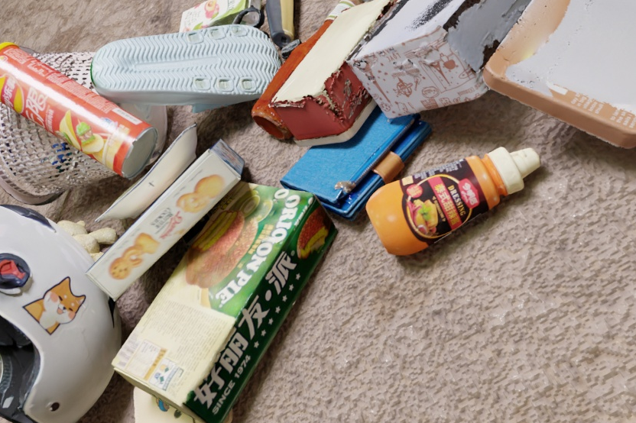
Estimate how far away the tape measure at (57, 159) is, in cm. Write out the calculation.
Edges: (57, 142), (57, 176)
Physical size ≈ 5.3 cm
Size in the image = 176 - 142 = 34 px
Focal length ≈ 700 px
Depth = focal length × physical size / size in the image = 700 × 5.3 / 34 = 109.1 cm
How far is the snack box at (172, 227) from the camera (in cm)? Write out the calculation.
Edges: (100, 288), (235, 153)
Physical size ≈ 20.9 cm
Size in the image = √((235 - 100)² + (288 - 153)²) = 191 px
Depth = focal length × physical size / size in the image = 700 × 20.9 / 191 = 76.6 cm
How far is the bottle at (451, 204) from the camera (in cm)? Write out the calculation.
Edges: (373, 229), (540, 158)
Physical size ≈ 15.9 cm
Size in the image = √((540 - 373)² + (229 - 158)²) = 181 px
Depth = focal length × physical size / size in the image = 700 × 15.9 / 181 = 61.5 cm
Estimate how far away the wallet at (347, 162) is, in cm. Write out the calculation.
Edges: (418, 115), (327, 208)
Physical size ≈ 13.5 cm
Size in the image = √((418 - 327)² + (208 - 115)²) = 130 px
Depth = focal length × physical size / size in the image = 700 × 13.5 / 130 = 72.7 cm
